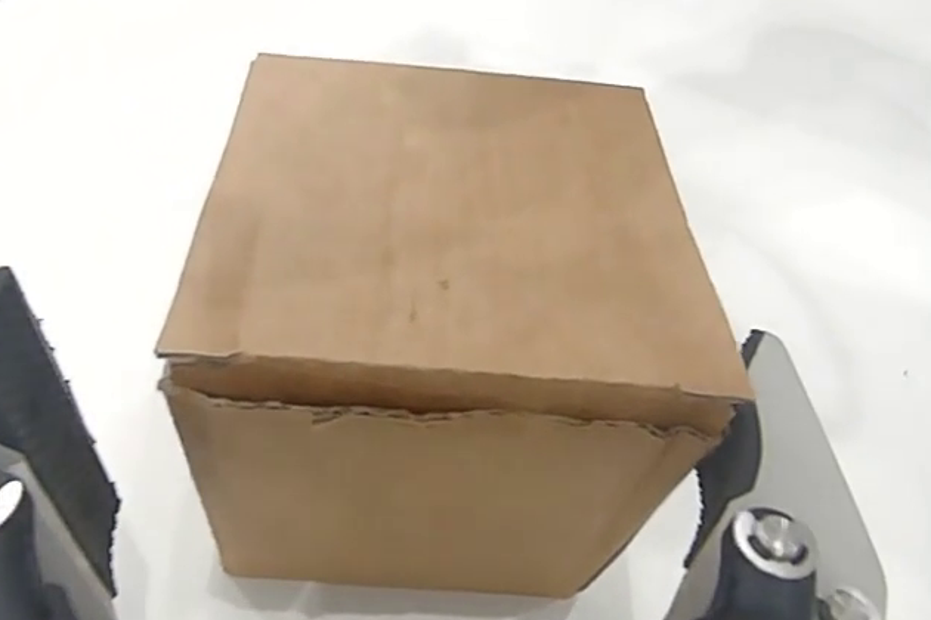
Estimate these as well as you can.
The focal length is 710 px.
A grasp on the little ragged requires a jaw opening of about 0.08 m.
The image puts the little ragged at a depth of 0.10 m.
